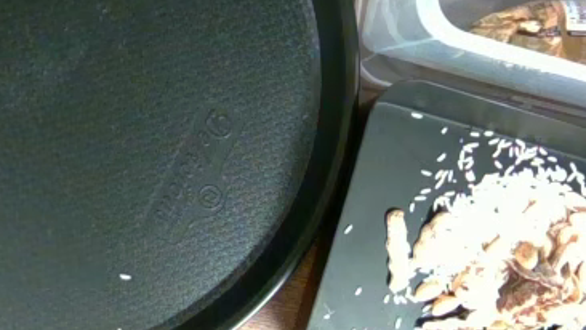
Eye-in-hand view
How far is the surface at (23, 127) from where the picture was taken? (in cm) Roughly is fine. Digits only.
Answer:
28
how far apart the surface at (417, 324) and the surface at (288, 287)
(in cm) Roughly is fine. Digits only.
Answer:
9
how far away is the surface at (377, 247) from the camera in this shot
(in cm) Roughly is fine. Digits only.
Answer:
33
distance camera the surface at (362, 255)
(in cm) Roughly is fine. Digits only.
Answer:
33
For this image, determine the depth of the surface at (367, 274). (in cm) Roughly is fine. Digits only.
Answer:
33
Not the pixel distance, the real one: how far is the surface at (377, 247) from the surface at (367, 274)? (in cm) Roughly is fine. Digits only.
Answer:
2
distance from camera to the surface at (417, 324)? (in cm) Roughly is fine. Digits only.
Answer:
34
